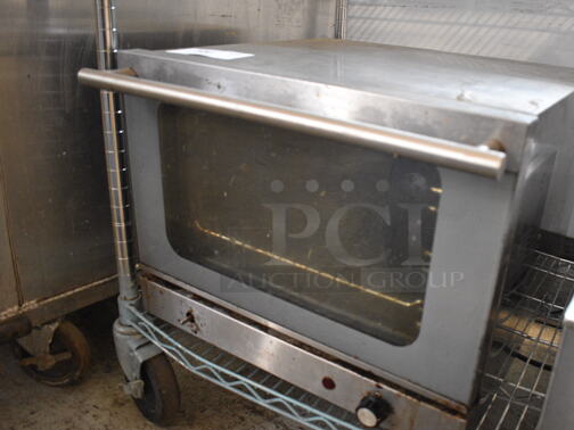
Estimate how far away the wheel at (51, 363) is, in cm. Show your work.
Edges: (14, 353), (91, 353)
Real size ≈ 13.1 cm
Size in pixels = 91 − 14 = 77 px
Focal length ≈ 520 px
Depth = focal length × real size ÷ size in pixels = 520 × 13.1 ÷ 77 = 88.5 cm
